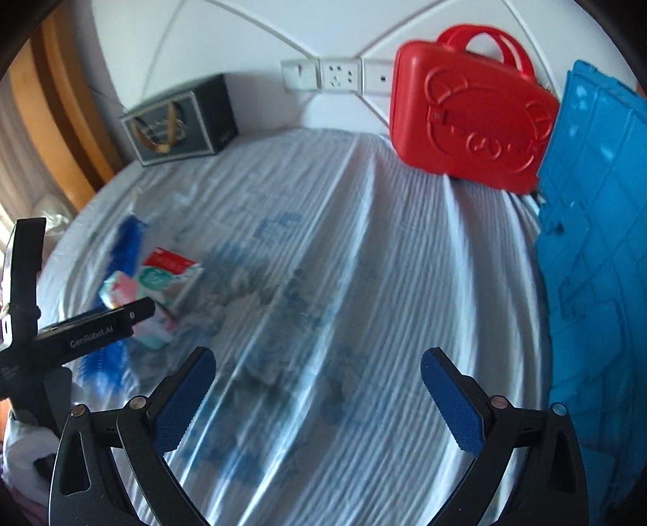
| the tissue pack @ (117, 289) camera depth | 220 millimeters. |
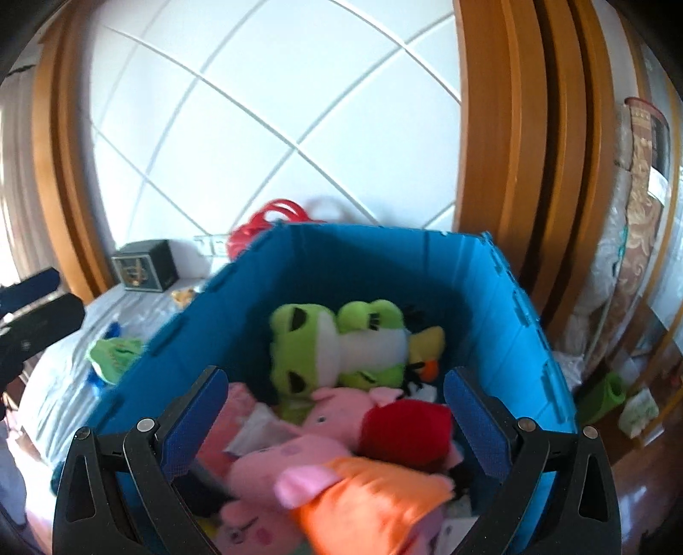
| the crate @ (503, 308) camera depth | 290 millimeters. |
